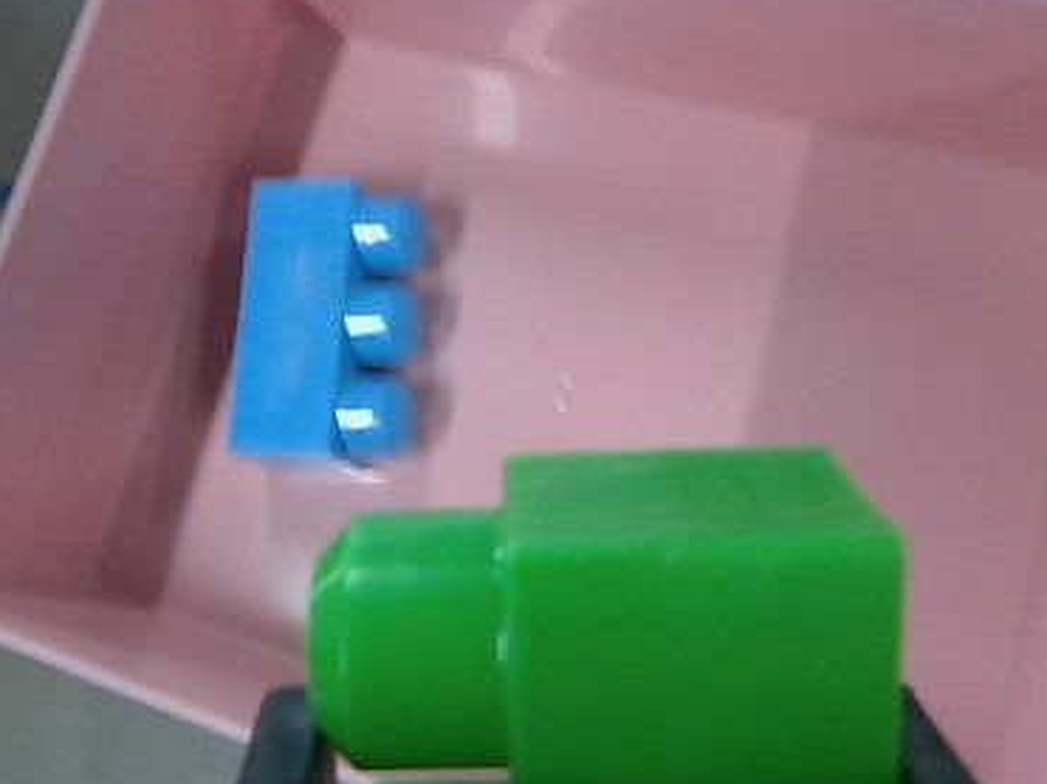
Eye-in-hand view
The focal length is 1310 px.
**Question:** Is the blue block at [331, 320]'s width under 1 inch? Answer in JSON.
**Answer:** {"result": false}

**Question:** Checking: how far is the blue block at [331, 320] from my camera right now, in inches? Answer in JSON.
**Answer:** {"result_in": 17.3}

